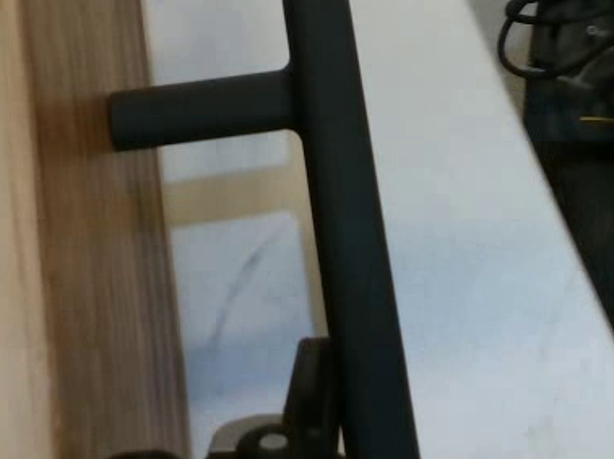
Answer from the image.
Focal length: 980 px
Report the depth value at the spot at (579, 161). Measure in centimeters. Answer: Around 66.9 cm.
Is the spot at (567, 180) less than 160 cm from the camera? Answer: Yes.
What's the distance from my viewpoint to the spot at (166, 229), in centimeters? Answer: Around 27.6 cm.
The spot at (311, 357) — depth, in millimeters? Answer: Around 167 mm.
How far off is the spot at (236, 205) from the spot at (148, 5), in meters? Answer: Around 0.066 m.
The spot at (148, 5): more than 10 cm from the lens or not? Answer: Yes.
